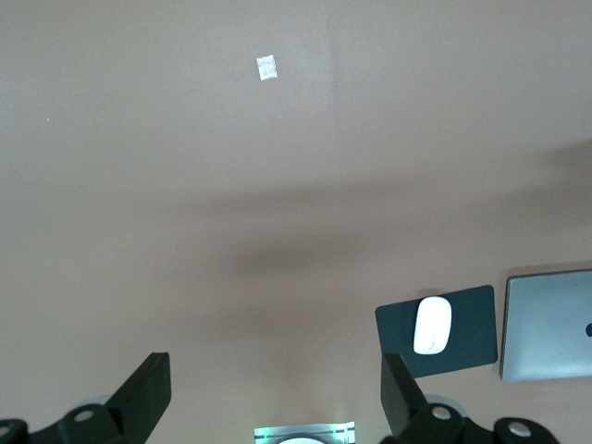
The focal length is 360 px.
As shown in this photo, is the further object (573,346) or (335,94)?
(573,346)

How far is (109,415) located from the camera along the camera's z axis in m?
0.105

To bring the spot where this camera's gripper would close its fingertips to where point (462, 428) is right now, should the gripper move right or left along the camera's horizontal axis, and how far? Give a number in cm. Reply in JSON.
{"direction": "right", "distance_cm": 5.5}

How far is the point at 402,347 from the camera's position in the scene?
2.107 feet

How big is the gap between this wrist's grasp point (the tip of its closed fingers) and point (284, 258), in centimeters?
42.9

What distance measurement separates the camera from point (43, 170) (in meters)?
0.544

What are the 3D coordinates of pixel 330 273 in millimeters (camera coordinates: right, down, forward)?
(53, 79, 601)

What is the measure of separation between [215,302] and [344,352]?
24.9 centimetres

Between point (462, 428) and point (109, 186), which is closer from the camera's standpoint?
point (462, 428)

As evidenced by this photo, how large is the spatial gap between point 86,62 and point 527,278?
76.2 centimetres

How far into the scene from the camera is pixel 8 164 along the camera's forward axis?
1.775 ft

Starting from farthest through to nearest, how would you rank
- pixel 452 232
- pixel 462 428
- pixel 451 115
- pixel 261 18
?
1. pixel 452 232
2. pixel 451 115
3. pixel 261 18
4. pixel 462 428

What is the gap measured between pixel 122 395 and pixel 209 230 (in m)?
0.471

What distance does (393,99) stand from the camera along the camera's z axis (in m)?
0.522

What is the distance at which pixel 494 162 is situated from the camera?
55.1 cm

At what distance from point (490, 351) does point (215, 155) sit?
0.591 metres

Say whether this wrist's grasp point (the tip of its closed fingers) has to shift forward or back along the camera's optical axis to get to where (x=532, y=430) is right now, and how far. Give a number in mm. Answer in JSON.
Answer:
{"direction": "back", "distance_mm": 71}

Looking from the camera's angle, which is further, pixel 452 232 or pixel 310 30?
pixel 452 232

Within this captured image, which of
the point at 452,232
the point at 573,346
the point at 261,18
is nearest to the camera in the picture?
the point at 261,18

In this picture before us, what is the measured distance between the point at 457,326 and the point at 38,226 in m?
0.723

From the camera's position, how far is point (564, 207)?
573 mm

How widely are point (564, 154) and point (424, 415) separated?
604 millimetres

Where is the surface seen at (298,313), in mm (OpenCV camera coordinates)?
(-1, 151, 622)

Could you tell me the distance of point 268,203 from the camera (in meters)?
0.565

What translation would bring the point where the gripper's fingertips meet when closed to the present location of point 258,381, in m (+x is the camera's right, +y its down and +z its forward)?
(-0.065, 0.227, 0.499)

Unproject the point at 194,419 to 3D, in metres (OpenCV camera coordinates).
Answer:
(-0.201, 0.374, 0.687)

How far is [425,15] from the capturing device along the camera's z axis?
490mm
